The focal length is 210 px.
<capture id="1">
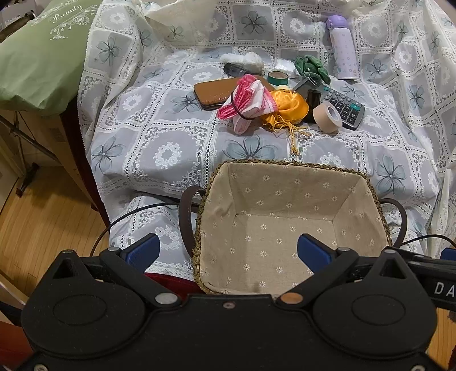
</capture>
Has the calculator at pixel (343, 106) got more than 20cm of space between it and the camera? Yes.
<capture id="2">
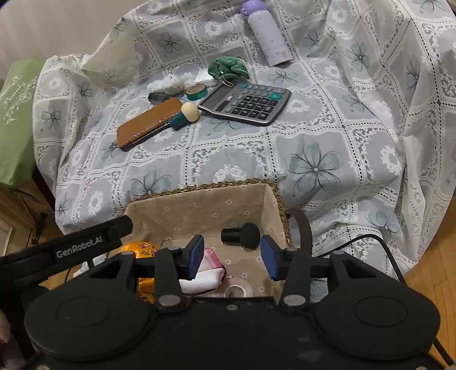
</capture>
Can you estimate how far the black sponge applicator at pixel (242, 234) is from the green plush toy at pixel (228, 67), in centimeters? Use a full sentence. distance from the green plush toy at pixel (228, 67) to the black sponge applicator at pixel (242, 234) is roughly 32cm
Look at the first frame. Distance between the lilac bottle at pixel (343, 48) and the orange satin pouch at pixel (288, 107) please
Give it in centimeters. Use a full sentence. Measured point to point, the lilac bottle at pixel (343, 48) and the orange satin pouch at pixel (288, 107) are 33cm apart.
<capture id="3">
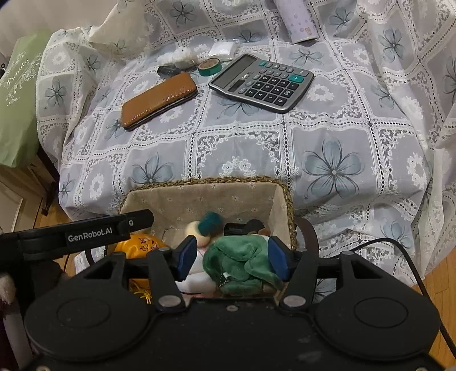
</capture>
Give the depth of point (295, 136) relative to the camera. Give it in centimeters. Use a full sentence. The estimated depth of point (295, 136) from the camera is 24cm.
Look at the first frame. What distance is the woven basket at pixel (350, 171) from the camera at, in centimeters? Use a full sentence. The woven basket at pixel (350, 171) is at a depth of 27cm.
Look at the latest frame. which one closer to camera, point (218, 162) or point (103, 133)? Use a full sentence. Between point (218, 162) and point (103, 133), the one closer to the camera is point (218, 162).
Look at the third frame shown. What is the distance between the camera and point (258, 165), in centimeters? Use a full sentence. Seen from the camera, point (258, 165) lies at a depth of 25cm.
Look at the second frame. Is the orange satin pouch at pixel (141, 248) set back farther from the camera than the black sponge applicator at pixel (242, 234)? No.
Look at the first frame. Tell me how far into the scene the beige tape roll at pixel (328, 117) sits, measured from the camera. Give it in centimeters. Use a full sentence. Along the camera's viewing axis, the beige tape roll at pixel (328, 117) is 27cm out.
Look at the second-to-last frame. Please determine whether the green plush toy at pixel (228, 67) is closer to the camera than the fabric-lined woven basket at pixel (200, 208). No.
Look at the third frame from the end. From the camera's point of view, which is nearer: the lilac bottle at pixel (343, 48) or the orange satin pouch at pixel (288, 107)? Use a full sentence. From the camera's viewpoint, the closer of the lilac bottle at pixel (343, 48) and the orange satin pouch at pixel (288, 107) is the orange satin pouch.
